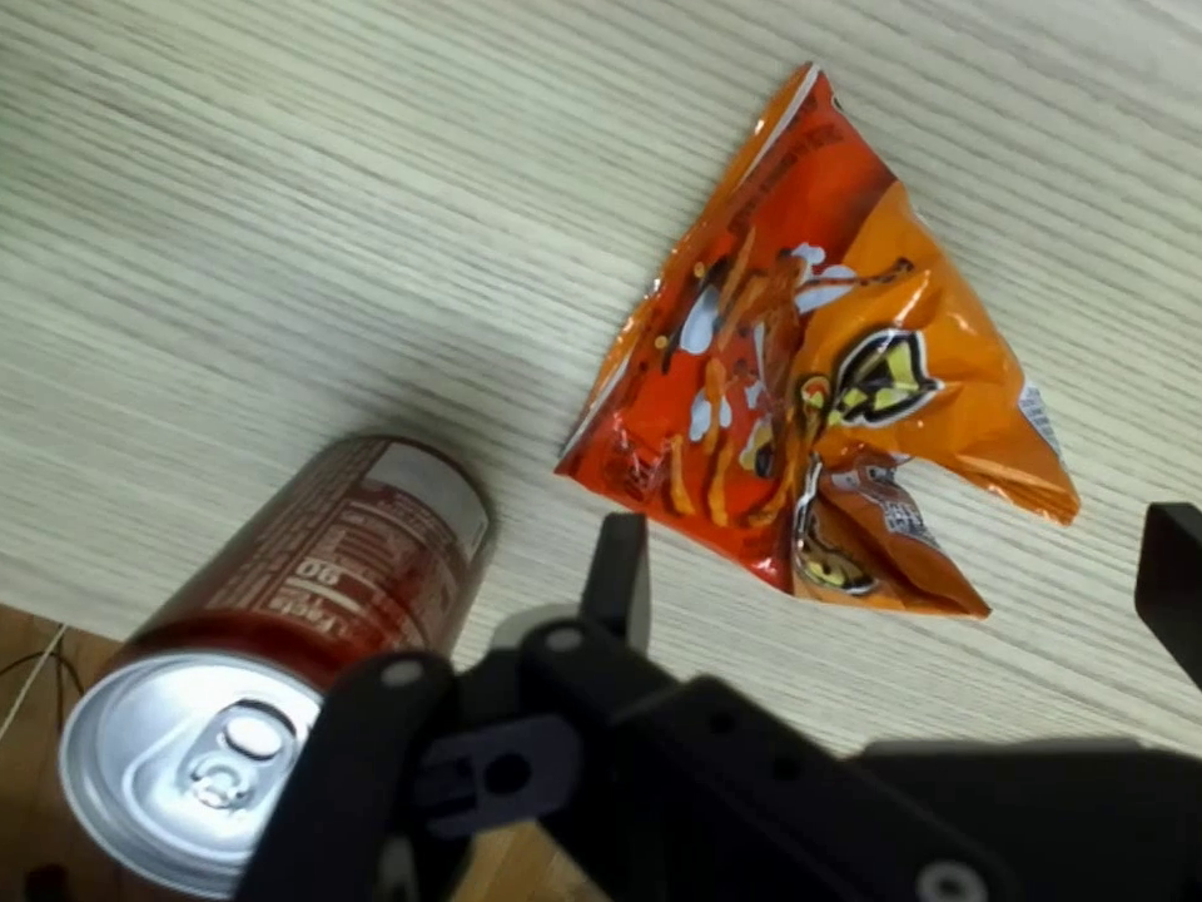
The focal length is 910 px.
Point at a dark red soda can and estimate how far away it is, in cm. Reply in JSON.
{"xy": [341, 550], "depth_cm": 18.8}
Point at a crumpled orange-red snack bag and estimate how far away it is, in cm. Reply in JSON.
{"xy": [729, 415], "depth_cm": 21.0}
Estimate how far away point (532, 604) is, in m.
0.27
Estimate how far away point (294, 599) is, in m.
0.17
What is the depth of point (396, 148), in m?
0.22
